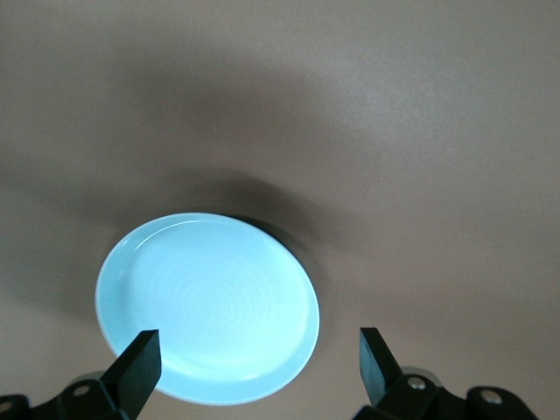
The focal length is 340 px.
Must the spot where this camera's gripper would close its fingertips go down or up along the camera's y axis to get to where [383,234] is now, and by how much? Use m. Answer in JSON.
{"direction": "up", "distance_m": 0.042}

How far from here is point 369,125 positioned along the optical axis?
0.24 metres

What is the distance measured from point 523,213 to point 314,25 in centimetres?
20.2

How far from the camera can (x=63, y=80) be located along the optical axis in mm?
240

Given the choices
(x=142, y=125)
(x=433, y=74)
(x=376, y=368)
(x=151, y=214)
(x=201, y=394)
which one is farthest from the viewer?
(x=201, y=394)

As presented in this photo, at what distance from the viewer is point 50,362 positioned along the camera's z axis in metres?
0.33

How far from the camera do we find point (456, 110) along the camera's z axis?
229 mm

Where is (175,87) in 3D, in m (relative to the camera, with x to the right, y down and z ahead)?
(-0.075, -0.087, 0.237)

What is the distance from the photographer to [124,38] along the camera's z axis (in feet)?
0.75

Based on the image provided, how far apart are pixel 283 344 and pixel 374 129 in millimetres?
192

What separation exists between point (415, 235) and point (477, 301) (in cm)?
8.0

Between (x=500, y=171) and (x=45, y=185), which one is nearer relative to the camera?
(x=500, y=171)

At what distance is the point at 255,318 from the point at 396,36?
0.783 feet

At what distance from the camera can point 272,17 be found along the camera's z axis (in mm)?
219

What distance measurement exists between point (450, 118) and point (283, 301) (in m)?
0.19

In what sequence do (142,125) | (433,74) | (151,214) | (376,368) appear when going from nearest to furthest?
(376,368) < (433,74) < (142,125) < (151,214)

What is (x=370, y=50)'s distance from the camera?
0.22 metres

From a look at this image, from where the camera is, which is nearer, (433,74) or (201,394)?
(433,74)

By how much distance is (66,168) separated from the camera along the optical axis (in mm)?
261

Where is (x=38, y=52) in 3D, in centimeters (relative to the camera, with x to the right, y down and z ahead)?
(-17.1, -11.2, 23.5)

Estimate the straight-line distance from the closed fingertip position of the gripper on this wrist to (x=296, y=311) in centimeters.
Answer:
12.3

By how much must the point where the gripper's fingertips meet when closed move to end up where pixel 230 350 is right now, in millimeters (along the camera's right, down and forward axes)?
(-36, 65, 139)

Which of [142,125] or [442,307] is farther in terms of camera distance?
[442,307]

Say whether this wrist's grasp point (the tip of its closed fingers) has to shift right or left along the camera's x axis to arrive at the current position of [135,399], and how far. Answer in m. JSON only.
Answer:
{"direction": "left", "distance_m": 0.044}

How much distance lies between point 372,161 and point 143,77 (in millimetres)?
173

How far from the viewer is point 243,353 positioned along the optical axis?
0.30 meters

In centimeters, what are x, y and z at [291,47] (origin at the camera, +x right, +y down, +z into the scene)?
(0.6, -10.9, 22.4)
